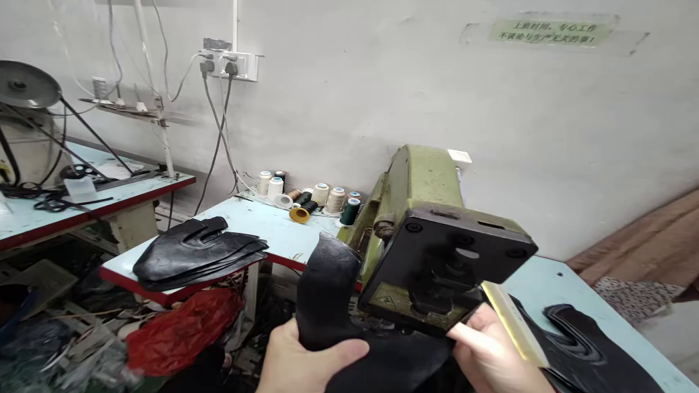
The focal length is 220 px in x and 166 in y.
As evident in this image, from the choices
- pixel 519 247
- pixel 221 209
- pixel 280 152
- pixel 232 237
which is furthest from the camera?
pixel 280 152

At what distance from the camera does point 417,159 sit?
0.31 m

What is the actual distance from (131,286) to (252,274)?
0.43m

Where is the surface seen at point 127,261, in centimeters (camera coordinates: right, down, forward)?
(-44.1, 17.5, 39.7)

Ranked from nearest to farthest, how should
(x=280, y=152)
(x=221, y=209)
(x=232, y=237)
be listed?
(x=232, y=237) → (x=221, y=209) → (x=280, y=152)

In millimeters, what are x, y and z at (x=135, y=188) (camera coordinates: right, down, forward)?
(-685, -28, 609)

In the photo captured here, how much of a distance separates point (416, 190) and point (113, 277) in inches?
22.91

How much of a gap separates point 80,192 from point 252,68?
2.121ft

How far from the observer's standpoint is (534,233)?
29.52 inches

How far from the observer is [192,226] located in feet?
1.70

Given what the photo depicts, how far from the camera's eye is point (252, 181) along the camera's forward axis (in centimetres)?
82.5

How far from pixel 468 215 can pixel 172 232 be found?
593mm

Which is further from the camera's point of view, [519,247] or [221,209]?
[221,209]

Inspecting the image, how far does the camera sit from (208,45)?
0.53 meters

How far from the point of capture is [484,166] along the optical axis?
0.65m

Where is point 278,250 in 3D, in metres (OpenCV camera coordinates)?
(-0.173, 0.173, 0.536)

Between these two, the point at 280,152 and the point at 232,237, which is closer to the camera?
the point at 232,237

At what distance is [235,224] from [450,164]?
552 mm

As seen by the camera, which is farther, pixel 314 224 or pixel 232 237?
pixel 314 224

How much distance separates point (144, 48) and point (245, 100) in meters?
0.28

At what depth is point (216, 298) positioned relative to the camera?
911mm

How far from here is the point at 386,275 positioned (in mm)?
196

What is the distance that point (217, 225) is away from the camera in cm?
54.5
